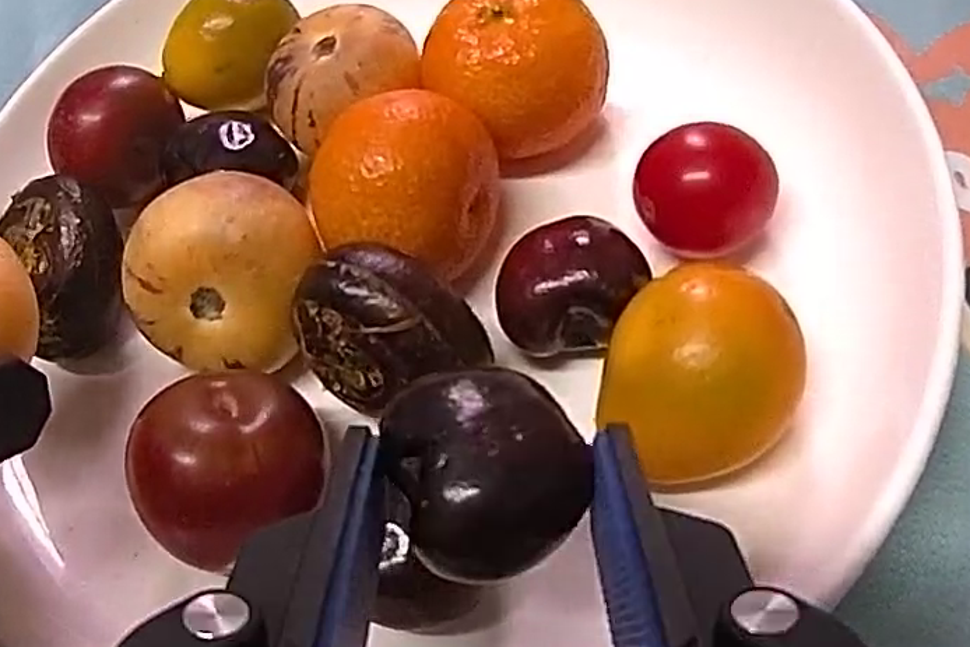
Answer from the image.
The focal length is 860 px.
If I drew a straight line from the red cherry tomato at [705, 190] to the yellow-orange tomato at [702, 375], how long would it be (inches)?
Roughly 1.8in.
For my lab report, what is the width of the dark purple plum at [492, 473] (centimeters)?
Approximately 2.7cm.
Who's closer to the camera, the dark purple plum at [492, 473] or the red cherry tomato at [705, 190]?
Closer: the dark purple plum
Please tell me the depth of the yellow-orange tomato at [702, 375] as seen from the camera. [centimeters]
About 14.5cm from the camera.
